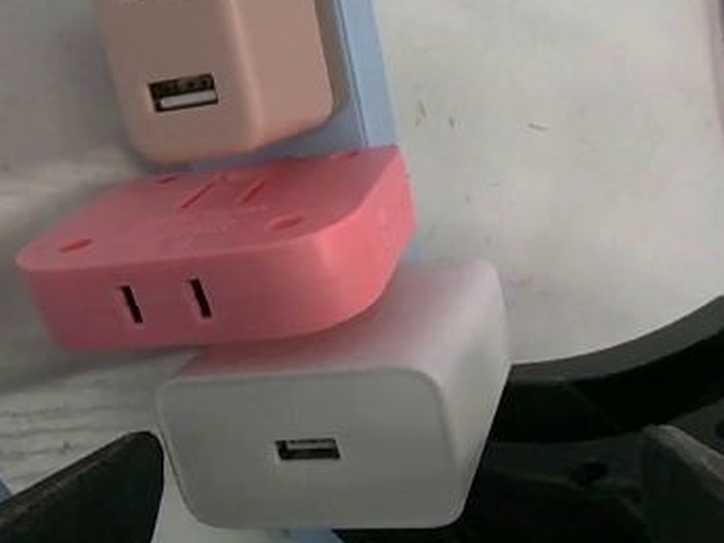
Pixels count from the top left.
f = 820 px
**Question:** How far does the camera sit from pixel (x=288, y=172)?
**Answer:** 163 mm.

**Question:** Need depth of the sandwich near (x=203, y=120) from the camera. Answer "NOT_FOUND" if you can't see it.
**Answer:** NOT_FOUND

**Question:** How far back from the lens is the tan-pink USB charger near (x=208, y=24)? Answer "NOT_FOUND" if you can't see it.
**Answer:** 134 mm.

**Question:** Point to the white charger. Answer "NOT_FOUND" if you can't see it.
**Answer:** (x=332, y=401)

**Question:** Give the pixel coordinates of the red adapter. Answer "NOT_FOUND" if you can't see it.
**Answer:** (x=213, y=248)

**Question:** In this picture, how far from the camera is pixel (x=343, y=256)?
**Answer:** 130 mm.

